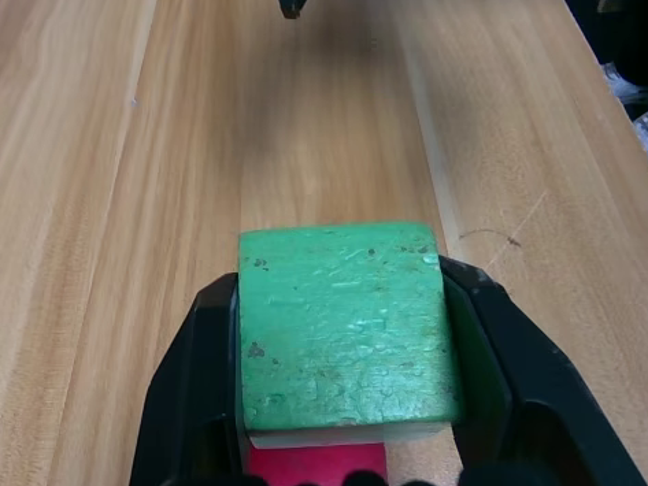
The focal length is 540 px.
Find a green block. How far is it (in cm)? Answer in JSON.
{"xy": [345, 326], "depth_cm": 10.8}
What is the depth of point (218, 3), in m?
0.308
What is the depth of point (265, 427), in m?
0.102
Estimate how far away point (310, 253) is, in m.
0.116
